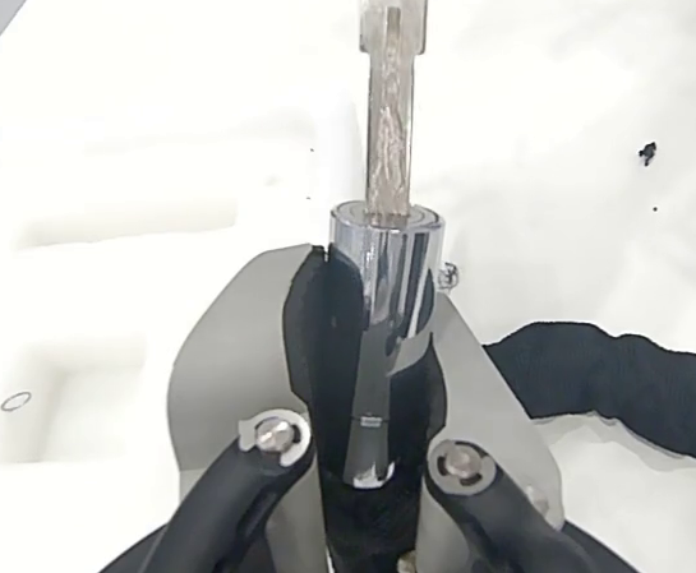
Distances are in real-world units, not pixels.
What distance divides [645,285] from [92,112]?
31.9 centimetres

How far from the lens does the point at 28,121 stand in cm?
37.6

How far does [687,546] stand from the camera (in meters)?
0.180

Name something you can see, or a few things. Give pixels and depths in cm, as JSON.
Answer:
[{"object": "flat silver key", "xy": [396, 97], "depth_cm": 10.4}]

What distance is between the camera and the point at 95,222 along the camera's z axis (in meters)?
0.274

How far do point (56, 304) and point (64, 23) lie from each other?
29.8cm

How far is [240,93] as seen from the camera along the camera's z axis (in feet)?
1.186

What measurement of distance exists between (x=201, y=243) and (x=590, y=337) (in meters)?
0.153

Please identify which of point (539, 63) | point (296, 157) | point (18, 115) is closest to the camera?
point (296, 157)

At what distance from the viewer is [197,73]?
38.2 centimetres

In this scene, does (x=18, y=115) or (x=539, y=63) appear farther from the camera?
(x=18, y=115)

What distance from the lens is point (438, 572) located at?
84 mm

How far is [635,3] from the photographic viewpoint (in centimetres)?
36.2

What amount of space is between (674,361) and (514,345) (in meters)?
0.056

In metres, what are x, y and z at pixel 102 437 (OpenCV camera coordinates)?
(-0.086, 0.053, 0.216)

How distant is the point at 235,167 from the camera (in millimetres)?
272

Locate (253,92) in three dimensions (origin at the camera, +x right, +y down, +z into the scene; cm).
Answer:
(-5.4, -11.2, 36.0)

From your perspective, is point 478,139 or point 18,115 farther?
point 18,115
